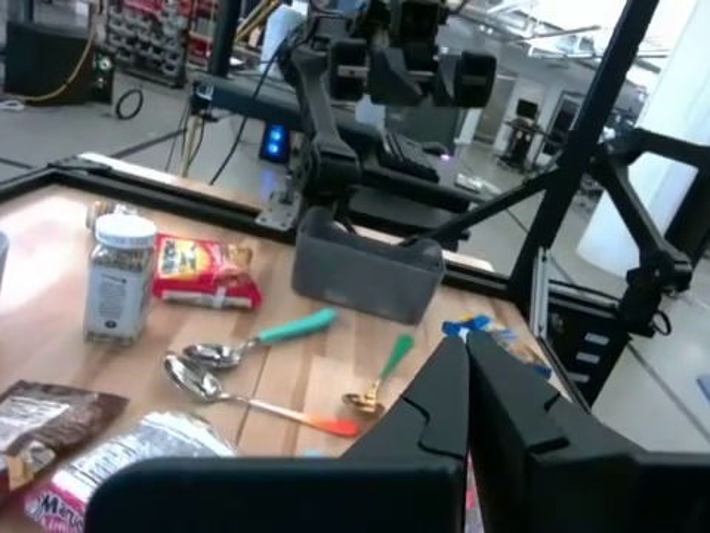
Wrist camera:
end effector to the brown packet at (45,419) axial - 6.7 in
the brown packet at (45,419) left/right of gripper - Left
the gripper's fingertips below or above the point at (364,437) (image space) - Above
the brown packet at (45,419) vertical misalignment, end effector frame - Down by 5.9 in
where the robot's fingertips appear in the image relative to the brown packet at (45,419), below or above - Above
